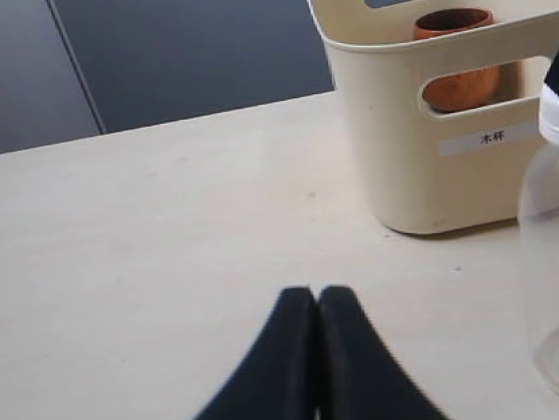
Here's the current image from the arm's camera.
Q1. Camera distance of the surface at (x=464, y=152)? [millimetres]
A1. 427 millimetres

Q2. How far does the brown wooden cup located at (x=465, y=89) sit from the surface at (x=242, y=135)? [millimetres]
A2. 233 millimetres

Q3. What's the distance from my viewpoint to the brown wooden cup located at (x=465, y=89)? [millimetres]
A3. 557 millimetres

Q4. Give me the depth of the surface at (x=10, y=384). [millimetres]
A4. 441 millimetres

